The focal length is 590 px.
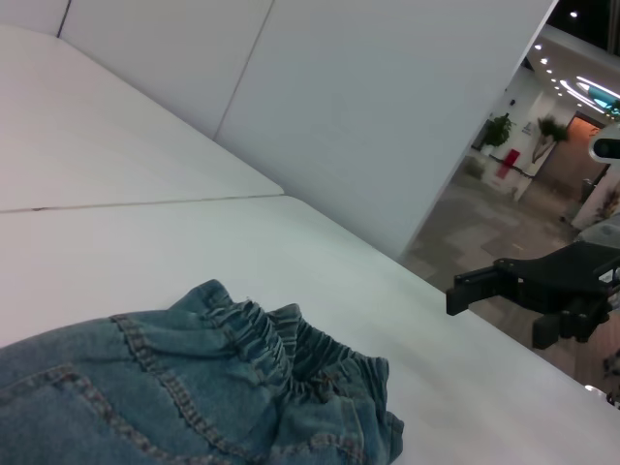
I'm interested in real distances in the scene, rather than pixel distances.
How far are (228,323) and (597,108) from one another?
209.86 inches

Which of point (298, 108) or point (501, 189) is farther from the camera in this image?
point (501, 189)

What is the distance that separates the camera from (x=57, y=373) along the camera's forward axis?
1.125 feet

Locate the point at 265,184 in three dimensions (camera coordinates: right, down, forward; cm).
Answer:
(-5.8, -7.9, 90.9)

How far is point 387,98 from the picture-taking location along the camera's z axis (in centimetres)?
86.3

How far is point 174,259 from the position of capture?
1.802 feet

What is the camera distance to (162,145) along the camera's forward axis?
0.843m

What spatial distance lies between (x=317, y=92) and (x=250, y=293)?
450 mm

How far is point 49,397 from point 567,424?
52.0cm

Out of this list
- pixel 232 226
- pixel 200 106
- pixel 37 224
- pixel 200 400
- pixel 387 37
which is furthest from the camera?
pixel 200 106

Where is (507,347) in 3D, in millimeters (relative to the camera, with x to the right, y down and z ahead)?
(257, 142, 751)

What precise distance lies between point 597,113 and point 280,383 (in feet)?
17.529

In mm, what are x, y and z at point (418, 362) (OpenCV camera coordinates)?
(116, 128, 593)

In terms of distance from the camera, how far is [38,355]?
349 millimetres

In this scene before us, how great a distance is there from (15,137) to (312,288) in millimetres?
354

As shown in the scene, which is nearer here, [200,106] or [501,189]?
[200,106]

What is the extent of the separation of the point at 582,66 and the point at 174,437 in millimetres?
5434

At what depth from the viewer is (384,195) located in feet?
2.900

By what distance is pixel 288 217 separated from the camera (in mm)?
817

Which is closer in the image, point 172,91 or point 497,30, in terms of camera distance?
point 497,30

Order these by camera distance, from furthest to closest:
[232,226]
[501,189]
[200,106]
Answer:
1. [501,189]
2. [200,106]
3. [232,226]

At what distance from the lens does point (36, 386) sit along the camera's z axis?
1.075 feet

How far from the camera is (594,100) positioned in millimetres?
4993
